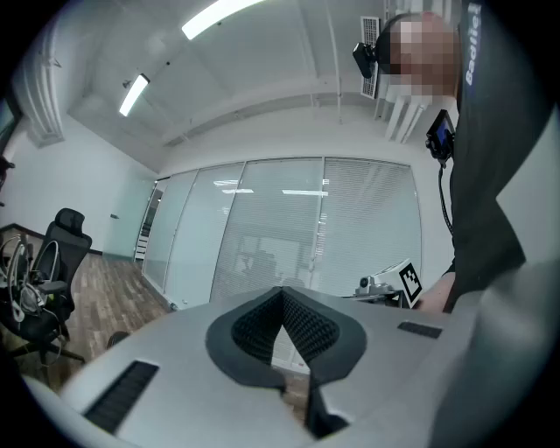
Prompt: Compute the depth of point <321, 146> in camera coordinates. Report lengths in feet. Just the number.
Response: 5.2

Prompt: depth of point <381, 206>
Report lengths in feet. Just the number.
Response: 3.8

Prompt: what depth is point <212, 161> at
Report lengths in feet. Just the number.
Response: 7.2

